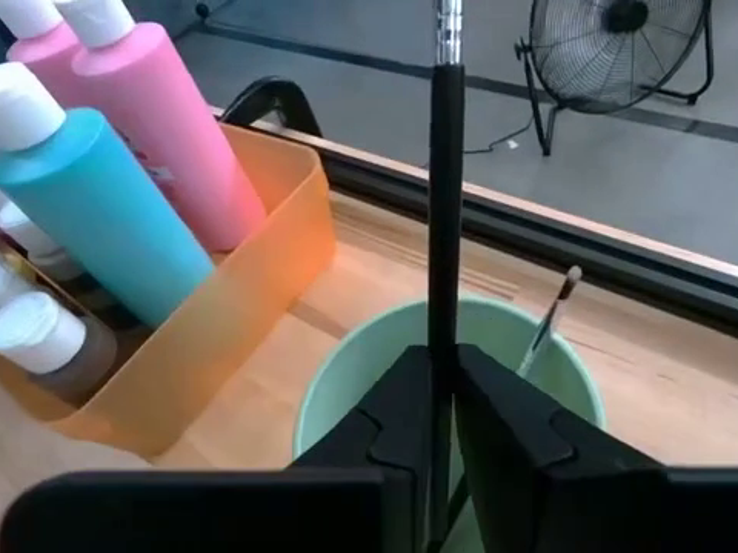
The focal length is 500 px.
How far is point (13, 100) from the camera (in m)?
0.182
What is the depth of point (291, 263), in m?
0.286
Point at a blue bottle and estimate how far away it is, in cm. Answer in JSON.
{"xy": [63, 168], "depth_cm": 19.1}
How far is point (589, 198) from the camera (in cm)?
146.0
